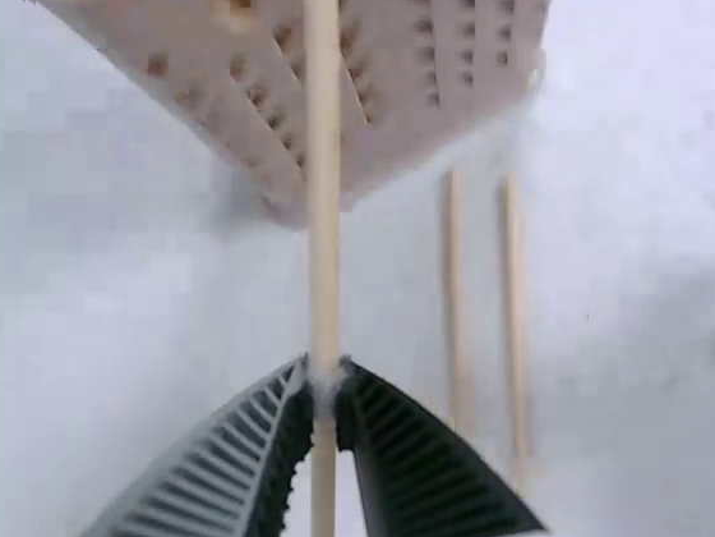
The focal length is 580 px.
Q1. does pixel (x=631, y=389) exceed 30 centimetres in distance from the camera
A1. nope

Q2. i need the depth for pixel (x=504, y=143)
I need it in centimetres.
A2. Close to 25.2 centimetres.

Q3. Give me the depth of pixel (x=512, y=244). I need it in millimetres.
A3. About 239 millimetres from the camera.

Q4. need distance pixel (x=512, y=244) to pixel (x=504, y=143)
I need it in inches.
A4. 1.8 inches or so.

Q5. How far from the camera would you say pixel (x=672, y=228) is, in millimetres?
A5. Close to 237 millimetres.

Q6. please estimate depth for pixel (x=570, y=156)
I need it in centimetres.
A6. Around 24.8 centimetres.

